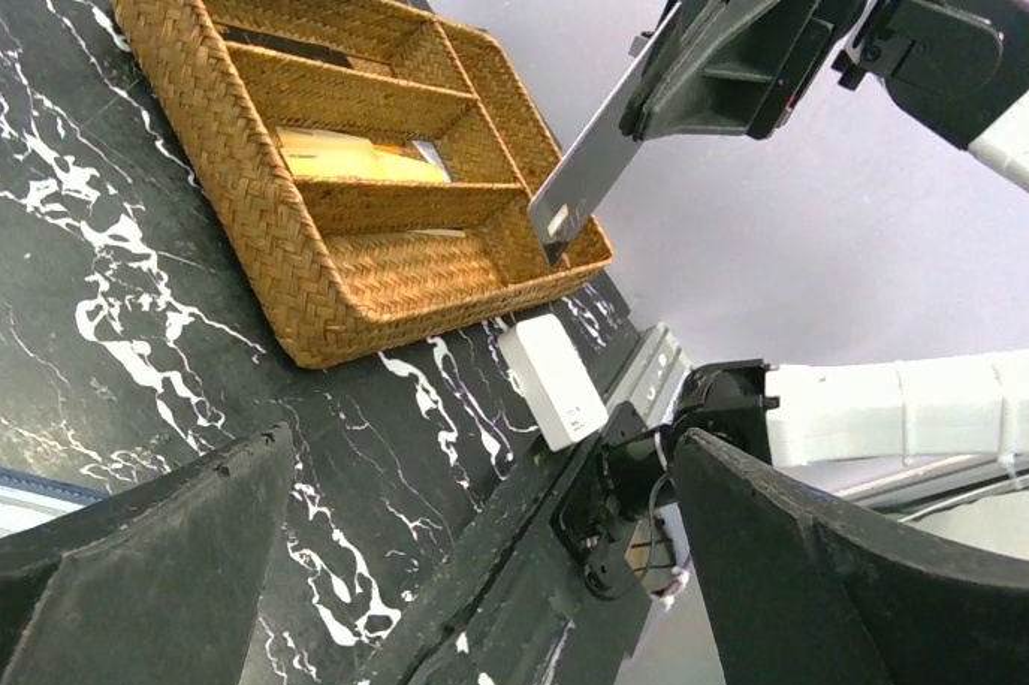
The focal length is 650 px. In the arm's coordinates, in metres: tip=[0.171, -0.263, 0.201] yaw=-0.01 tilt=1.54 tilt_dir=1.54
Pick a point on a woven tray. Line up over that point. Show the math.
Woven tray: at (310, 240)
Where the gripper would land: (147, 615)
Error right in the picture ≈ 0.000 m
Error up in the picture ≈ 0.171 m
Picture right, in the arm's axes = (cos(yaw), sin(yaw)) = (cos(-0.01), sin(-0.01)) = (1.000, -0.010)
Picture up, in the arm's axes = (-sin(yaw), cos(yaw)) = (0.010, 1.000)
Move = error right · picture right + error up · picture up = 0.000 · (1.000, -0.010) + 0.171 · (0.010, 1.000) = (0.002, 0.171) m
New position = tip + move = (0.171, -0.263) + (0.002, 0.171) = (0.173, -0.092) m
Distance to move = √(0.002² + 0.171²) = 0.171 m
Already lined up (within 0.02 m)? 0.171 ≥ 0.02, so no
